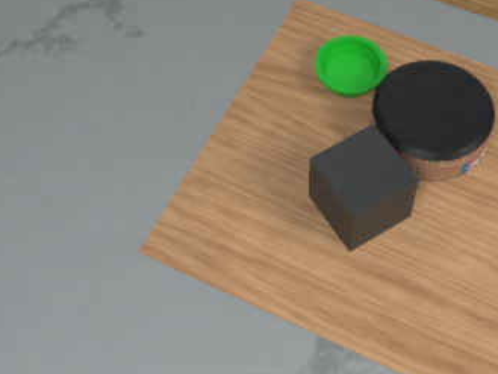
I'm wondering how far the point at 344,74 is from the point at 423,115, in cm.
8.4 cm.

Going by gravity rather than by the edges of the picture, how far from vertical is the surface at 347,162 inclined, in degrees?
90 deg.

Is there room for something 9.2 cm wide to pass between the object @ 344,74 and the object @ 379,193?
No.

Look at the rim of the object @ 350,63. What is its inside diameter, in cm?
4.4 cm.

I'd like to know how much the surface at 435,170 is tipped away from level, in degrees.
90 deg.

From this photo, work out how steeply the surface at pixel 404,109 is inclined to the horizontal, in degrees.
0 deg.

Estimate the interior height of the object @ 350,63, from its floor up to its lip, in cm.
1.2 cm.

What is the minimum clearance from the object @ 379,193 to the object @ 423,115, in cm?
0.8 cm.

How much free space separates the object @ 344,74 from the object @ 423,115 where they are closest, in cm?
0.5 cm.

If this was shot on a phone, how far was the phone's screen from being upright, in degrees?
60 deg.

